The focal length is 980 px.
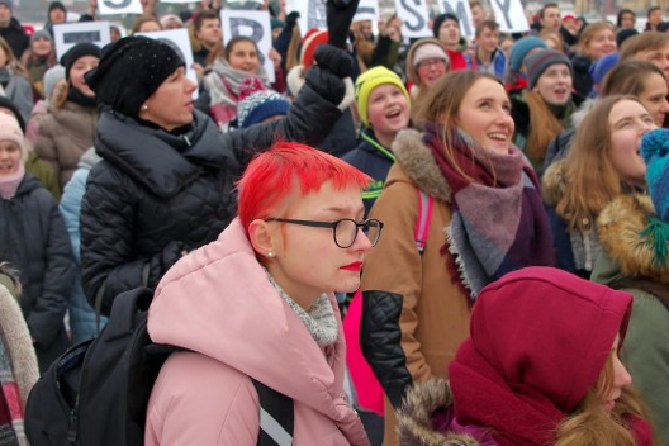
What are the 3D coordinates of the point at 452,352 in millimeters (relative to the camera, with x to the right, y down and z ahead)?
(418, 459, 3491)

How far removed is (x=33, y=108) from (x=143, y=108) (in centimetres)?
462

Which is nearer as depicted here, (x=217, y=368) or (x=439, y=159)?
(x=217, y=368)

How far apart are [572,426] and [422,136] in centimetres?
185

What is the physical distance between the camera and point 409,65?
7374mm

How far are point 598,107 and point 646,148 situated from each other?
0.77m

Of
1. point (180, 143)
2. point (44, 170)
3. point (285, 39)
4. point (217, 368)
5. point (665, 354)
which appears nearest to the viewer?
point (217, 368)

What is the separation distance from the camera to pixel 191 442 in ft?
5.87

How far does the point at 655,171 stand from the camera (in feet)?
10.1

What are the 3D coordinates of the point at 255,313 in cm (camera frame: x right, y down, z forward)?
(-15, 18, 189)

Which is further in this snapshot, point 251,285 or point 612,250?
point 612,250

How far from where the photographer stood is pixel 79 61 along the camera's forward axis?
657cm

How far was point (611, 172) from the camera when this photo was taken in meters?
3.89

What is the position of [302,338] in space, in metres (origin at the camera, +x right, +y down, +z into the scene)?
(-0.06, 0.23, 1.94)

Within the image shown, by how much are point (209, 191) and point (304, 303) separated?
1.47 metres

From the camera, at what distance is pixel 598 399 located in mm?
2040

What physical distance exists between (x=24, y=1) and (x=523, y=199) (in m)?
58.7

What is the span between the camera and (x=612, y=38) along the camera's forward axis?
8.51m

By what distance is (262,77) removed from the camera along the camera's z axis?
748cm

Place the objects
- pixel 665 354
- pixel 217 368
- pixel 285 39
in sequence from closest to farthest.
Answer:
pixel 217 368
pixel 665 354
pixel 285 39

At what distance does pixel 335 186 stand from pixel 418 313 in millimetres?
1511

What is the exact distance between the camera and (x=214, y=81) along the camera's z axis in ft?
23.7

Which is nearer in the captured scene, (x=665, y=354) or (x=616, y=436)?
(x=616, y=436)
